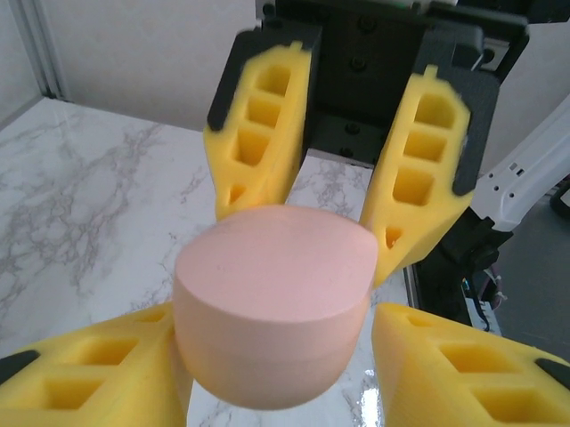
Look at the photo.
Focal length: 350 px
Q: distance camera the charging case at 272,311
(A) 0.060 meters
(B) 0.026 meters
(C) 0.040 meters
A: (A) 0.060 meters
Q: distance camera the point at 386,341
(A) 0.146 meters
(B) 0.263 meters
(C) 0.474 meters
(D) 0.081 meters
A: (D) 0.081 meters
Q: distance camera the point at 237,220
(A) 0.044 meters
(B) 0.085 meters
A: (B) 0.085 meters
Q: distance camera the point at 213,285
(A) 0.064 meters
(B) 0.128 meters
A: (A) 0.064 meters
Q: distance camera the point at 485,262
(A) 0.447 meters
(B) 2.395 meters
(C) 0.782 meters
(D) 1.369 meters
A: (A) 0.447 meters
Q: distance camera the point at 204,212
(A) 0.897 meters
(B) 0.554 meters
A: (B) 0.554 meters
